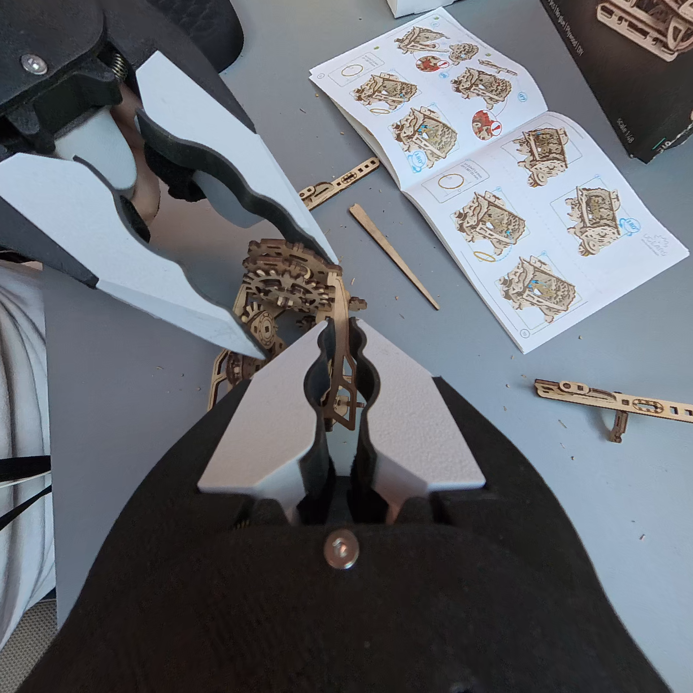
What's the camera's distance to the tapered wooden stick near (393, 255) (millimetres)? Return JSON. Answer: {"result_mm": 214}
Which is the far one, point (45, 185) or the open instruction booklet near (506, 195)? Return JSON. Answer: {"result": "open instruction booklet near (506, 195)"}
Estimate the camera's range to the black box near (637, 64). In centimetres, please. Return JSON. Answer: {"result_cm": 20.4}
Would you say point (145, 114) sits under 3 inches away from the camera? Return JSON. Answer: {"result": false}
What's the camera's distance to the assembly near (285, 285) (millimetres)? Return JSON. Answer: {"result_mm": 138}
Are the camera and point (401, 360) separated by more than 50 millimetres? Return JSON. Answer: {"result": true}
